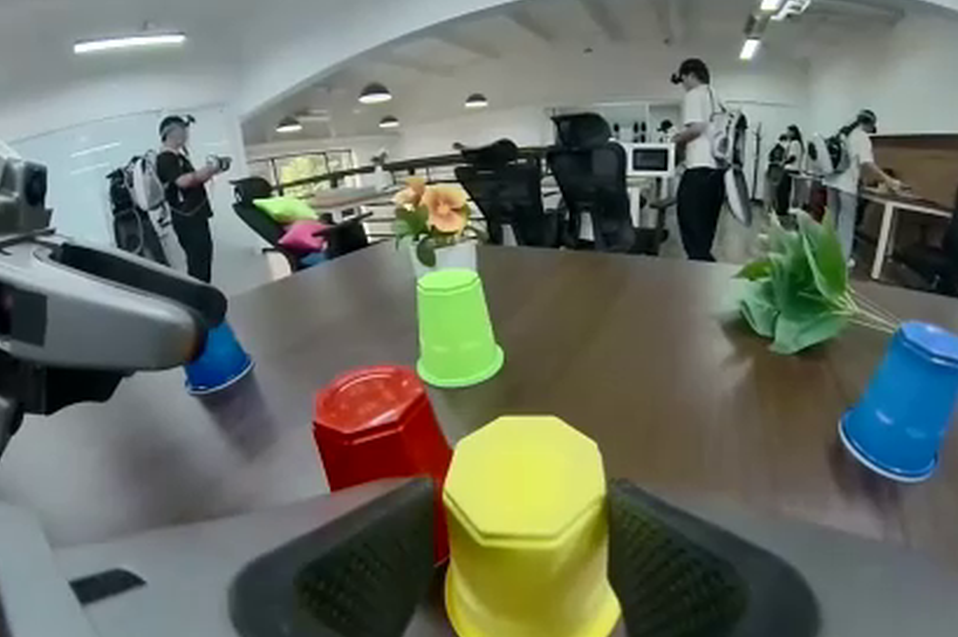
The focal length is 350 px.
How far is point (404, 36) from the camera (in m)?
2.63
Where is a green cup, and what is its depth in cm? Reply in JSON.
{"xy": [457, 345], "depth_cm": 26.5}
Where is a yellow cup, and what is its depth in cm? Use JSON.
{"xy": [530, 600], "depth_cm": 9.0}
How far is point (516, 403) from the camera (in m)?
0.25
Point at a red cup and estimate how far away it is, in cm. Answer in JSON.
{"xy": [373, 415], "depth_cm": 12.5}
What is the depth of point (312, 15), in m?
2.77
